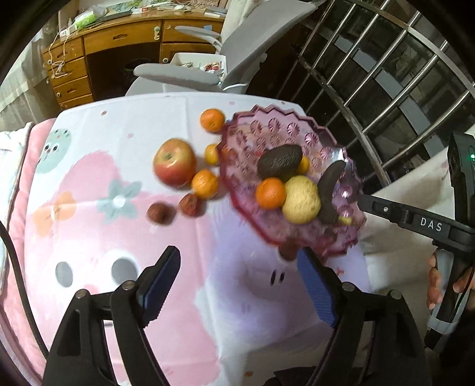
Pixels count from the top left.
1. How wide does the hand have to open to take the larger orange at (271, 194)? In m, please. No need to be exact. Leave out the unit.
0.04
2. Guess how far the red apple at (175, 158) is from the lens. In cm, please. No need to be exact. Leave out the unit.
22
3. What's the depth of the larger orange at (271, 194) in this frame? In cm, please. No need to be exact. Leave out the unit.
24
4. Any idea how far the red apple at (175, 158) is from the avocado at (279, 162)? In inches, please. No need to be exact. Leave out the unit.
6
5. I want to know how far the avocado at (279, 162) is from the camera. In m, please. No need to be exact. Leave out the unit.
0.26
